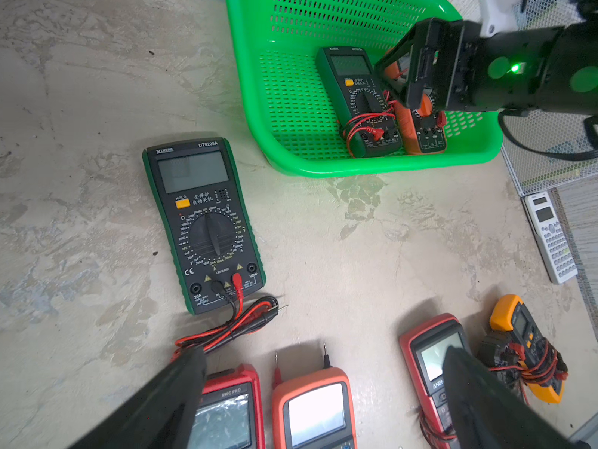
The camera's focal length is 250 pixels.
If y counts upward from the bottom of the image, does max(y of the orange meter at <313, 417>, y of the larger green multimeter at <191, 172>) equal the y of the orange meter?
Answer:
No
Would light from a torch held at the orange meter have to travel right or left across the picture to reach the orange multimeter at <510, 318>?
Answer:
Right
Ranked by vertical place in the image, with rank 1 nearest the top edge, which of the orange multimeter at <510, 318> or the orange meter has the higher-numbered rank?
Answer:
The orange meter
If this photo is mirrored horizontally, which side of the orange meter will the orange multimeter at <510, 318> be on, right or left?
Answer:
Left
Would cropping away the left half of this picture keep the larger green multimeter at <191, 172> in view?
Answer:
No
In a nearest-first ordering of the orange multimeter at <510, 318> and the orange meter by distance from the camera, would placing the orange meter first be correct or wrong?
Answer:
Correct
